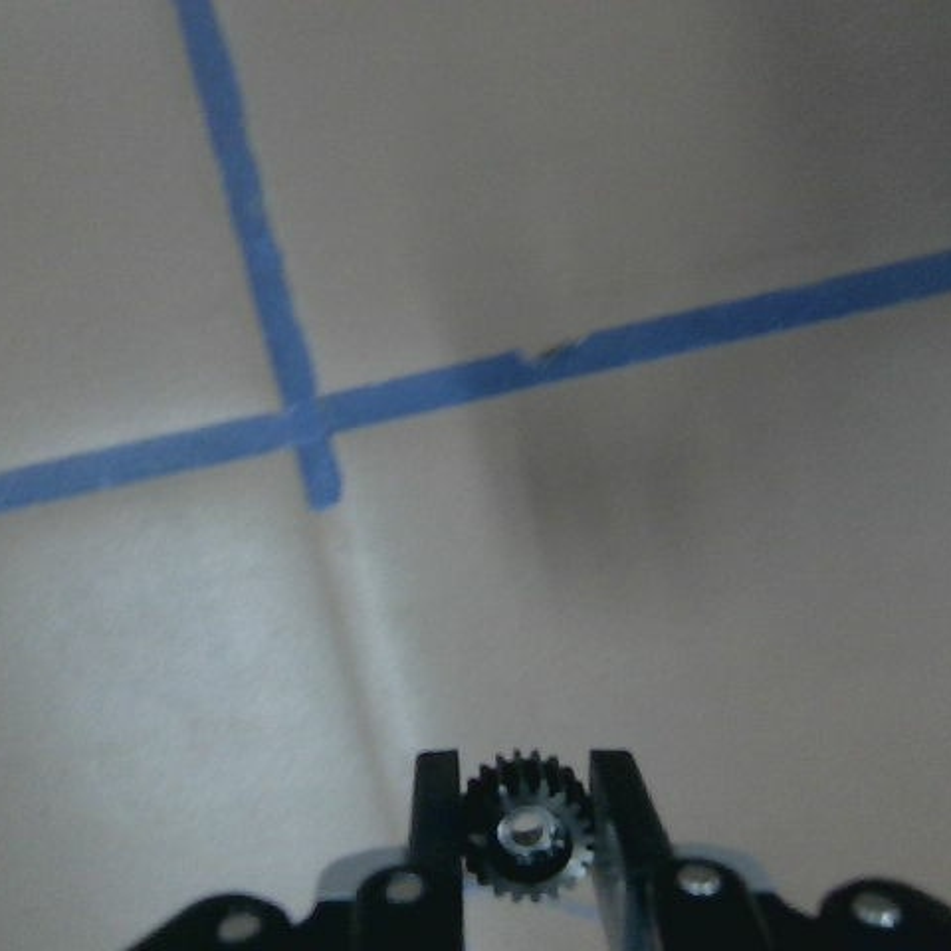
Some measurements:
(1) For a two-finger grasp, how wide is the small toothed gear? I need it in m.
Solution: About 0.018 metres, judging by the image.
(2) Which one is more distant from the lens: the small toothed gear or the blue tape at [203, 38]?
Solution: I think the blue tape.
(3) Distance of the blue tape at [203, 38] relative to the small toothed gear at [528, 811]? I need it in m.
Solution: Estimated: 0.183 metres.
